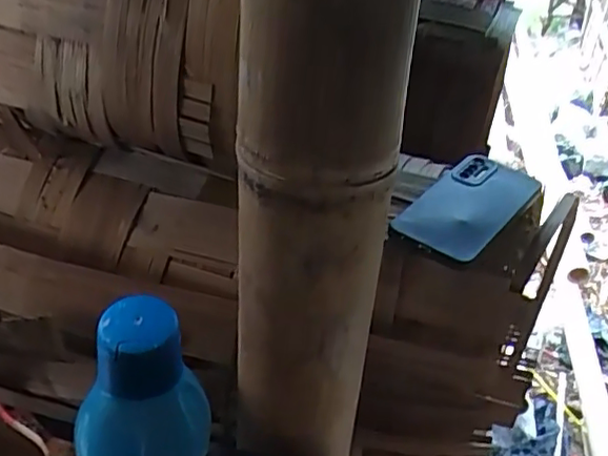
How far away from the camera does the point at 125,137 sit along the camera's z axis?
0.462m

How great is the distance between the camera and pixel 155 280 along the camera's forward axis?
0.541 m

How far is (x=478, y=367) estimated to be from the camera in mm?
497

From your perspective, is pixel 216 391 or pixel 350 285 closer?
pixel 350 285

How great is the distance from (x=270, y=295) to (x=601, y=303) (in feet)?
5.849

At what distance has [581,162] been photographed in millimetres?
2477

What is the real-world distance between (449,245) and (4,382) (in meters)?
0.395

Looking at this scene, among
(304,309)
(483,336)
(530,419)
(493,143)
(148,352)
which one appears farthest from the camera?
(493,143)

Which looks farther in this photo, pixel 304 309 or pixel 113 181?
pixel 113 181

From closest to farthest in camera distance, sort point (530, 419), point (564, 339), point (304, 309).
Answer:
1. point (304, 309)
2. point (530, 419)
3. point (564, 339)

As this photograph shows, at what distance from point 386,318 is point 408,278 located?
1.44 inches

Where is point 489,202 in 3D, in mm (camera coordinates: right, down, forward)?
(161, -22, 553)

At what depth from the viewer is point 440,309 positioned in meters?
0.505

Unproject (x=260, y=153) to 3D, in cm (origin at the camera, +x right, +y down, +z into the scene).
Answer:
(-2.1, -3.6, 30.7)

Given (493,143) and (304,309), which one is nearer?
(304,309)

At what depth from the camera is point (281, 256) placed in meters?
0.337

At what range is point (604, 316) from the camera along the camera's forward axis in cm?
183.8

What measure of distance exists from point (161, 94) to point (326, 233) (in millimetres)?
189

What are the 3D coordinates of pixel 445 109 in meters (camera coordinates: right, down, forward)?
(0.179, -0.150, 0.809)

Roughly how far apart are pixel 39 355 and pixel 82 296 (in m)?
0.057

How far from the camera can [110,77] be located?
1.445 feet

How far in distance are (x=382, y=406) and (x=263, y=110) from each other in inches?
12.70

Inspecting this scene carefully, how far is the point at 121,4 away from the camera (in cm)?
41.7
